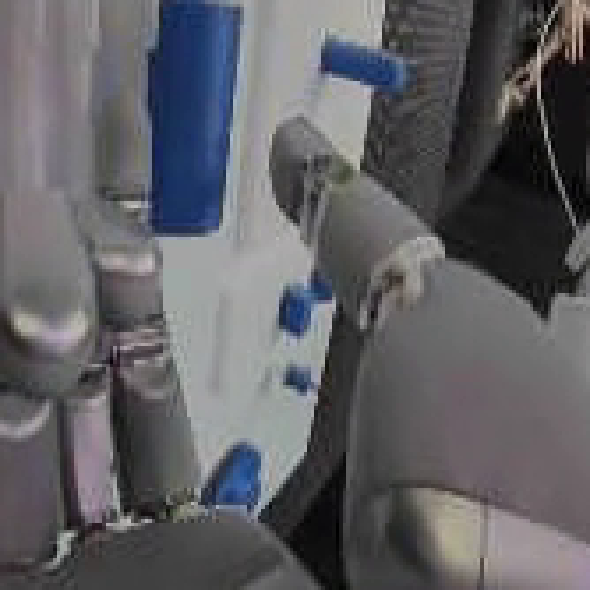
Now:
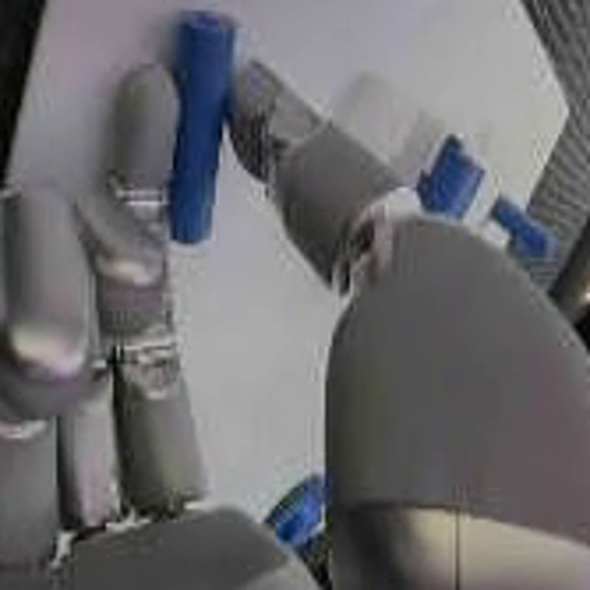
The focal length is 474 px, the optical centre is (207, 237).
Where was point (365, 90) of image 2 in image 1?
out of view
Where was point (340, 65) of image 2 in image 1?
out of view
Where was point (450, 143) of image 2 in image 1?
[187, 3]
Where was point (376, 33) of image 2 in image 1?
out of view
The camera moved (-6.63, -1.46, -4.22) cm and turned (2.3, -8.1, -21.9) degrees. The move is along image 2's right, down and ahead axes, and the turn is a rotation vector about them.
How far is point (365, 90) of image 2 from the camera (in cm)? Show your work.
Same point in image 1: out of view, so can't triangulate
Depth ≈ 16.3 cm
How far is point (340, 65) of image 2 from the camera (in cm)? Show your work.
Same point in image 1: out of view, so can't triangulate
Depth ≈ 15.1 cm
